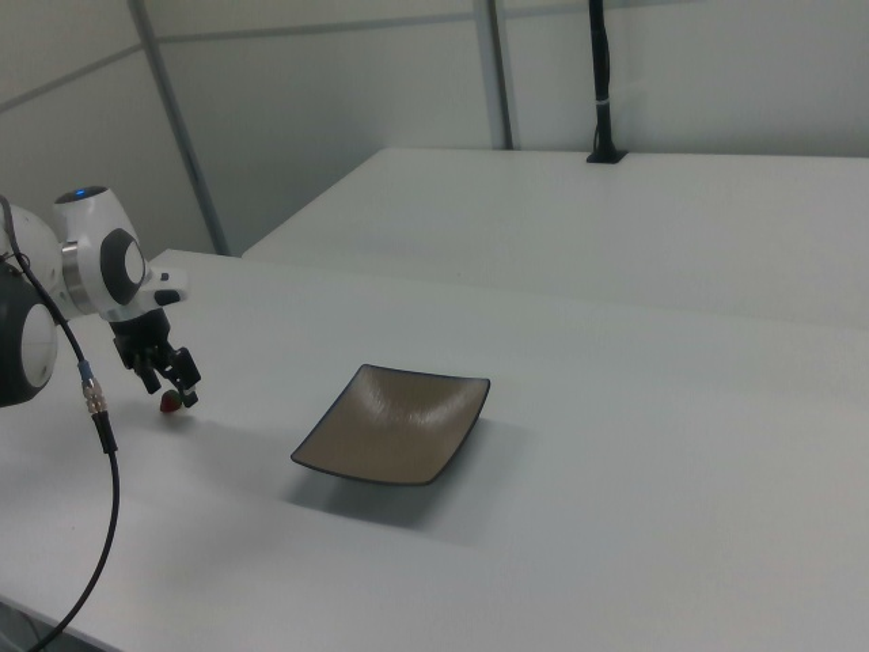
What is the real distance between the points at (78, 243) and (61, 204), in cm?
7.4
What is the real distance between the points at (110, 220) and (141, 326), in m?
0.167
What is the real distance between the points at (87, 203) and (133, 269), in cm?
10.3
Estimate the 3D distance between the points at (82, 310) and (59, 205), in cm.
14.3
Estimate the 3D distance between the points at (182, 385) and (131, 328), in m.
0.112
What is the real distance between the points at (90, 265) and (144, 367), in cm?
30.4
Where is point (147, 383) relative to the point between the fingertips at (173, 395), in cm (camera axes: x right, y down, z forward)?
-4.2, -1.8, 0.7
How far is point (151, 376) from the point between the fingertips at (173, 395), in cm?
4.8
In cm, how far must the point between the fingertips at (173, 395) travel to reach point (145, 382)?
4.8
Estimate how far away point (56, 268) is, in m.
0.813
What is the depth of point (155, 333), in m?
1.180
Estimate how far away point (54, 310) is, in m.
1.017
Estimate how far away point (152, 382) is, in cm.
129.0
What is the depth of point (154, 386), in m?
1.294
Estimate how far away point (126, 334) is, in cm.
116.4
